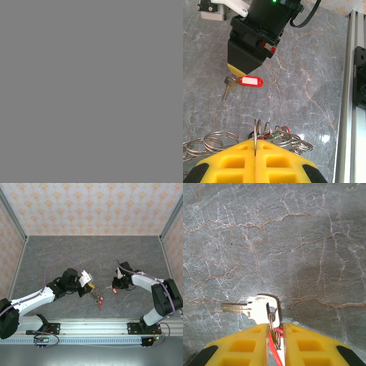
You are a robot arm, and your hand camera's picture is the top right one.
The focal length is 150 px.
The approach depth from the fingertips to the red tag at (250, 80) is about 7.7 inches.
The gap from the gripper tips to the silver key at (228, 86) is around 7.6 inches.
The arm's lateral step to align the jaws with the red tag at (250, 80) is 0.4 inches left.
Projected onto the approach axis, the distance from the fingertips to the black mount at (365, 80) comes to 9.7 inches.
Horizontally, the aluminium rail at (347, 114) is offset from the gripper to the right.
